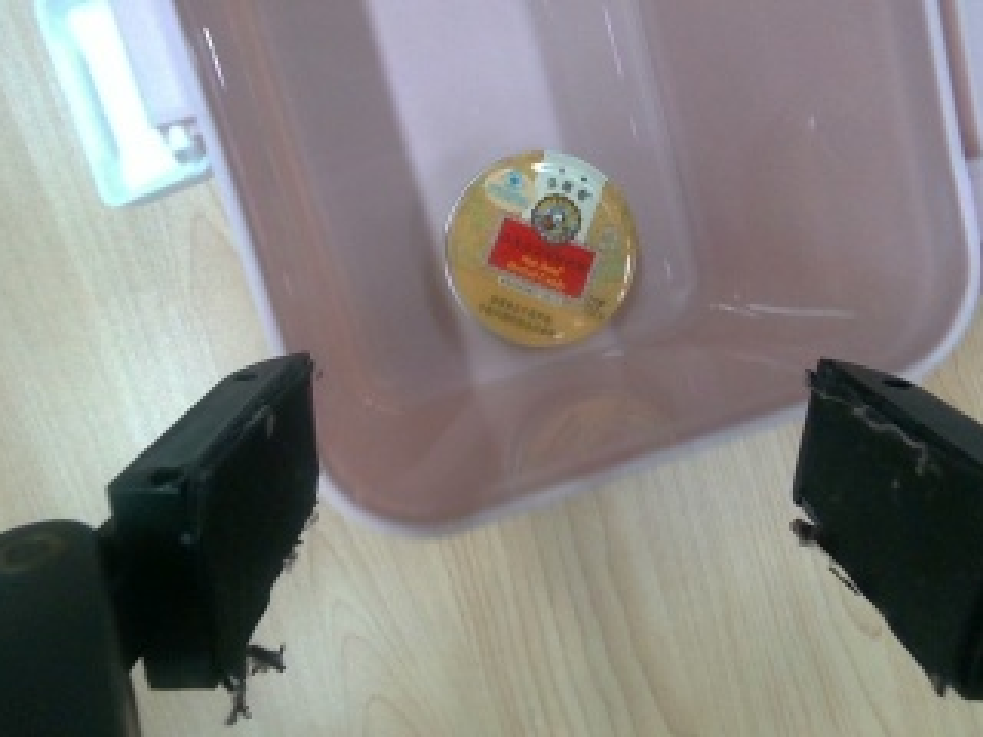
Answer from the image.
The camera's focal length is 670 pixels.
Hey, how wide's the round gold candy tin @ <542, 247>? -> 0.069 metres
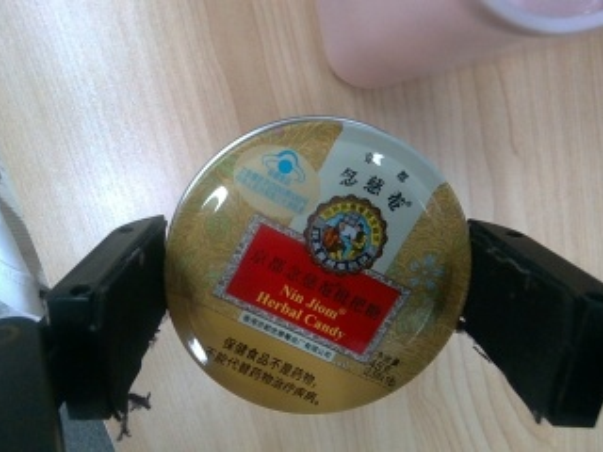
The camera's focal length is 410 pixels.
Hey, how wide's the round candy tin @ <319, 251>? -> 0.065 metres
